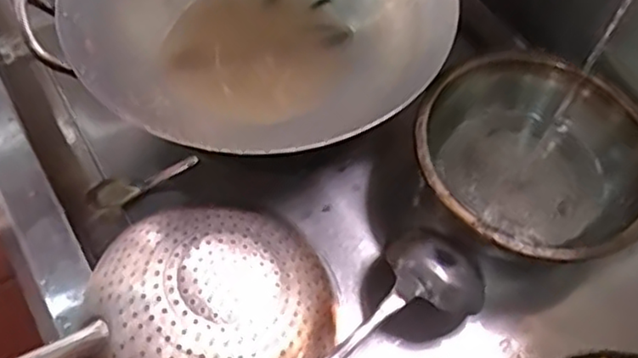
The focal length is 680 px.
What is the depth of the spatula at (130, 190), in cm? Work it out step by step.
Endpoints: (86, 194), (198, 163)
Actual size ≈ 15.2 cm
Apparent size = √((198 - 86)² + (194 - 163)²) = 116 px
Distance = focal length · actual size / apparent size = 680 · 15.2 / 116 = 89.1 cm
